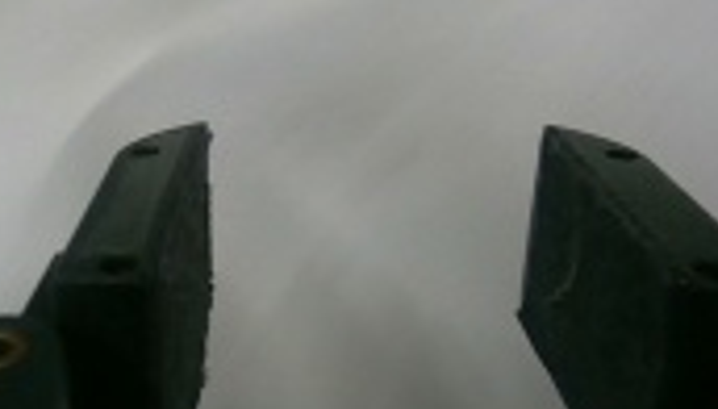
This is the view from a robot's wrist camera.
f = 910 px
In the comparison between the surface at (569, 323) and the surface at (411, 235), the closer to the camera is the surface at (569, 323).
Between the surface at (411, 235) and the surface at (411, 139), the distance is 2.2cm.
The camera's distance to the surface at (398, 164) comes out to 18.8cm.
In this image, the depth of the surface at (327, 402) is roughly 16.9cm.
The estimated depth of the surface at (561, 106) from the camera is 19.0cm.
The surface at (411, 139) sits 19.0cm from the camera.
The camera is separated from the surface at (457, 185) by 18.4cm.
